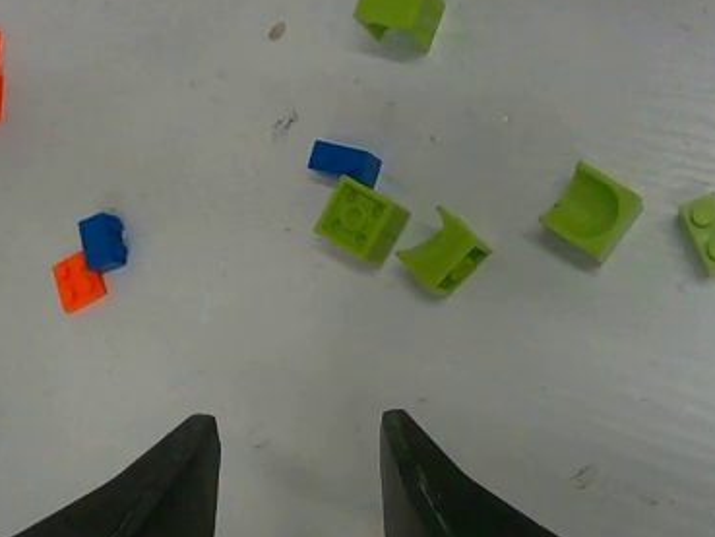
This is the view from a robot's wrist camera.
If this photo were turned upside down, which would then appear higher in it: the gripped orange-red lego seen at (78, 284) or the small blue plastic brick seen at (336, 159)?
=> the gripped orange-red lego
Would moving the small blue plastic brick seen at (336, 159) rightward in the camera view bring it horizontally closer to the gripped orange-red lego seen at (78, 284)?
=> no
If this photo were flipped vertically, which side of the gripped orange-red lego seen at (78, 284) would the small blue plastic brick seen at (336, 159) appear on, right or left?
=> right
